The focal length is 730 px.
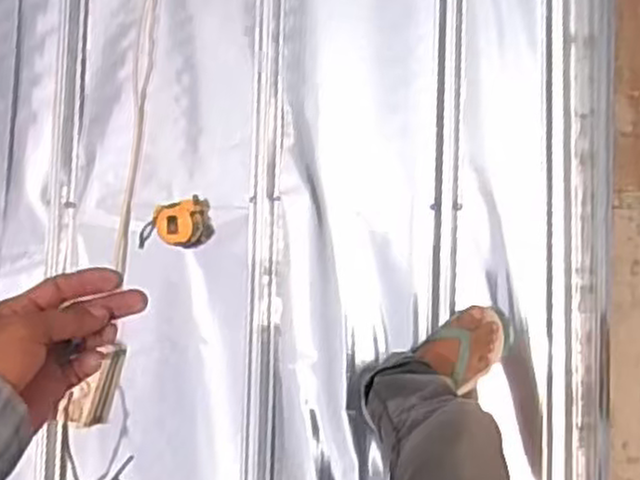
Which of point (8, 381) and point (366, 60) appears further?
point (366, 60)

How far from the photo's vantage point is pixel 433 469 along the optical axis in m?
0.62

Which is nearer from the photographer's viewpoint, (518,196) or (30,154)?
(518,196)

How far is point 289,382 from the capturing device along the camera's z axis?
4.296ft

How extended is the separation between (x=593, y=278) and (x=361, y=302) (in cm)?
37.8

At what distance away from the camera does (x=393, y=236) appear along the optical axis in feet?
4.14

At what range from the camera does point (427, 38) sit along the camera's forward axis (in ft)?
4.17

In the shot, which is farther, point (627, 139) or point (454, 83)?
point (454, 83)

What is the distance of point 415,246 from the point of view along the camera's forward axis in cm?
125.9

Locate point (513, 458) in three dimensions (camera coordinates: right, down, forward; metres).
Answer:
(0.315, 0.354, 1.162)

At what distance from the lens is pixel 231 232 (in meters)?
1.38

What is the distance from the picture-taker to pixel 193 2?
1.43 meters

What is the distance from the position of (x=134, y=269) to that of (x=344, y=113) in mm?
491

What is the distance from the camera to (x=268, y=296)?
129.5 centimetres

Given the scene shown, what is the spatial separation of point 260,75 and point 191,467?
72.7cm

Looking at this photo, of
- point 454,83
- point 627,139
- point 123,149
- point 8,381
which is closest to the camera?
point 8,381

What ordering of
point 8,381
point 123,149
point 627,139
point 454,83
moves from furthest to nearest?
point 123,149
point 454,83
point 627,139
point 8,381

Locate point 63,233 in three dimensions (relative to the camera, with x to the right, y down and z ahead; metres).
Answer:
(-0.488, -0.011, 1.436)

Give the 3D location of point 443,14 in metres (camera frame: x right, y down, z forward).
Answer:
(0.212, -0.386, 1.254)

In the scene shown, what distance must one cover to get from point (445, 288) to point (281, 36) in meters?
0.55

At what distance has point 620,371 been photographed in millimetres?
1044

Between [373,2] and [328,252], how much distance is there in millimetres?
459

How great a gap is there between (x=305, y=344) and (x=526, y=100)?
577 mm
